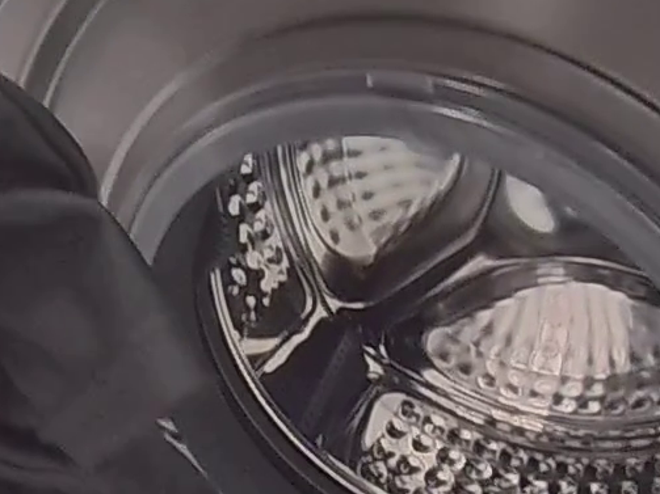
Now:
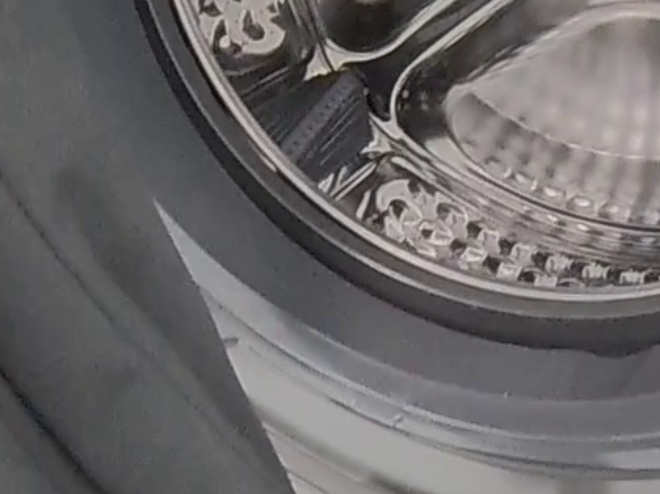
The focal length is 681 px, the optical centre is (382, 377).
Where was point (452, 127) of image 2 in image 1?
[430, 356]
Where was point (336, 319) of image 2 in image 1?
out of view
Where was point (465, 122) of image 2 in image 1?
[439, 353]
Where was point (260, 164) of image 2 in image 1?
[299, 457]
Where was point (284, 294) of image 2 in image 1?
out of view
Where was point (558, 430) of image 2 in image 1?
out of view
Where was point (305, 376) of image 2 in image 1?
out of view
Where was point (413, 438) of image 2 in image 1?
out of view
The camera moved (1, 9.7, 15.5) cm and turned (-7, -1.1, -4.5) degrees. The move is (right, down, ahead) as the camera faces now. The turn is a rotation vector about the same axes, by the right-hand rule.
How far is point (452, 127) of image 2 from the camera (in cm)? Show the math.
Match in image 1: (430, 356)
Lens distortion: too large to triangulate
Estimated depth ≈ 50.8 cm
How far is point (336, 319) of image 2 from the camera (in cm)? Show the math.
Match in image 1: out of view, so can't triangulate
Estimated depth ≈ 27.8 cm
